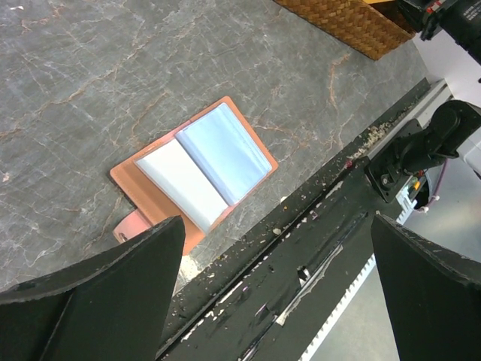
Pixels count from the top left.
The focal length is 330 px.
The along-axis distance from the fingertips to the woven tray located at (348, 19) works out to 420 mm.
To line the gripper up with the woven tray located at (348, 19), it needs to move 105 mm to the right.
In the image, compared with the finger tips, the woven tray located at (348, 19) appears higher.
